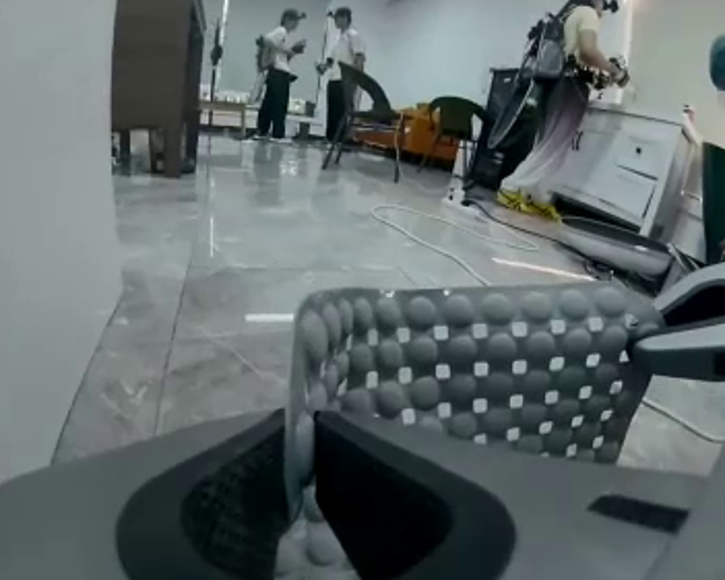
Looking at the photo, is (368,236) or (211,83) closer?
(368,236)

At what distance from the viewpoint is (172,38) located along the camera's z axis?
0.716 m

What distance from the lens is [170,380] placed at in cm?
26.7

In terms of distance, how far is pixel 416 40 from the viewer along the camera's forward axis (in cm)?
367.0

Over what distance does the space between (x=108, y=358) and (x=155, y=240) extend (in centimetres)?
33.6

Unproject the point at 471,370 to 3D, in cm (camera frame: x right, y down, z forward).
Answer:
(6.8, 5.0, 19.3)

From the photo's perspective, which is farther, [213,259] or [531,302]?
[213,259]

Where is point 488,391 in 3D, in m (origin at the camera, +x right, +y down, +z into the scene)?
(0.079, 0.063, 0.193)

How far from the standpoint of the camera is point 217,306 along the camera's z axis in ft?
1.283

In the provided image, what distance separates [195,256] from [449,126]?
244.6 cm

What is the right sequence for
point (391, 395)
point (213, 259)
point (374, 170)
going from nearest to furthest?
point (391, 395) → point (213, 259) → point (374, 170)

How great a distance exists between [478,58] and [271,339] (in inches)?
151.95

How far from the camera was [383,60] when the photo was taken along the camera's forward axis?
14.389 feet

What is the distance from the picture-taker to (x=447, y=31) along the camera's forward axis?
3178 millimetres

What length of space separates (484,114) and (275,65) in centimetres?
224.7

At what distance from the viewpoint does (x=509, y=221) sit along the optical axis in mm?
1350

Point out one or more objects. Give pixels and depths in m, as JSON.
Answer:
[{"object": "studded mat", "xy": [494, 364], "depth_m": 0.192}]

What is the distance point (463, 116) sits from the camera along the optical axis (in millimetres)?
2250
